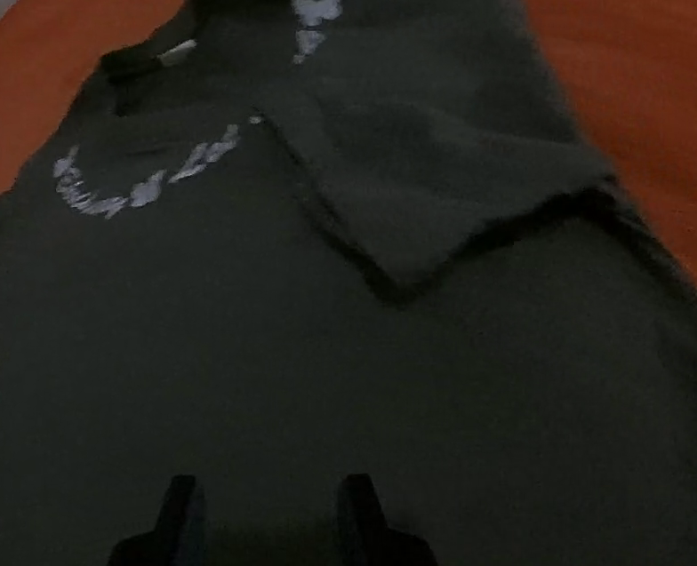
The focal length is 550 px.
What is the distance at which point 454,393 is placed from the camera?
7.43 inches

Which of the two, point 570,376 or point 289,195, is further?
point 289,195

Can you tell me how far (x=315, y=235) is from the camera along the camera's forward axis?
25.0 cm

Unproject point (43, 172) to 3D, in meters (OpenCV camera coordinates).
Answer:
(-0.267, -0.106, 0.429)

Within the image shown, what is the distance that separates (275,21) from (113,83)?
169 millimetres

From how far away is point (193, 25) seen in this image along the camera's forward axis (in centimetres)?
36.7

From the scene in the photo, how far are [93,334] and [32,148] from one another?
0.937 ft

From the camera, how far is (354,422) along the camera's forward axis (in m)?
0.200

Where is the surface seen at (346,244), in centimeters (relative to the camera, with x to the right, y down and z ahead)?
(-0.1, -1.7, 23.8)

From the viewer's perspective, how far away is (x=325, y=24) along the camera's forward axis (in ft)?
1.042

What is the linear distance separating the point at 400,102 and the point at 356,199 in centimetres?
6.2

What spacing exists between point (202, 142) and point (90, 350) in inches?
5.67

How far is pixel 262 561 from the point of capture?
18.7 cm

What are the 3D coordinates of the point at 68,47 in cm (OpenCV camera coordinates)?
(-31.0, -28.5, 53.8)

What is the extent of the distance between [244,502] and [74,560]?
109 millimetres

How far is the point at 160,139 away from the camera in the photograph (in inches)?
13.81

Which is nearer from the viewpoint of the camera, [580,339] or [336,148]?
[580,339]

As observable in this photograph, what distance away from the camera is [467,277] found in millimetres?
208

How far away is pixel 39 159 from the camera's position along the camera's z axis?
0.442m

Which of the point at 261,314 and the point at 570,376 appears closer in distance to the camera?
the point at 570,376

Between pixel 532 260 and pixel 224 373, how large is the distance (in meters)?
0.139
